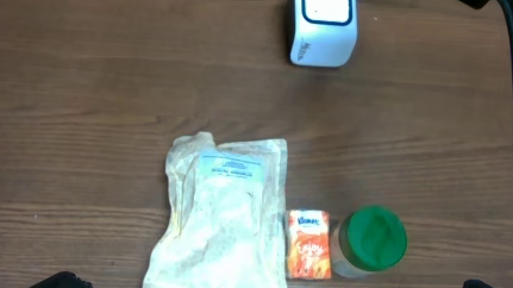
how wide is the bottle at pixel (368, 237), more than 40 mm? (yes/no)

yes

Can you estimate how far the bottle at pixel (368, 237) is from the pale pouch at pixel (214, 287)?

167 mm

